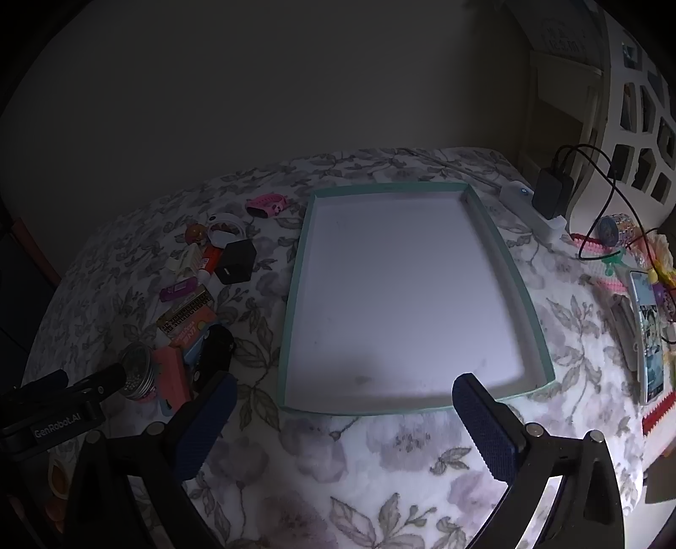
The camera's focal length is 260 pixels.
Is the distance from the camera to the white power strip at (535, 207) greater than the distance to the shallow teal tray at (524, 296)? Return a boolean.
true
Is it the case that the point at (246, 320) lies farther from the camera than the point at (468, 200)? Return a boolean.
false
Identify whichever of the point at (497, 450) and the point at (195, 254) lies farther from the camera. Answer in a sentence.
I'd go with the point at (195, 254).
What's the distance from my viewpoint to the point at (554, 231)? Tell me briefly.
Roughly 26.2 cm from the viewpoint.
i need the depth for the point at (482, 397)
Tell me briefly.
Close to 8.1 cm.
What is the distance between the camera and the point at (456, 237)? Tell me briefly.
29.8 cm, roughly.
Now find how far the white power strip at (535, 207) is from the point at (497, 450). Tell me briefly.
Close to 35.7 cm.
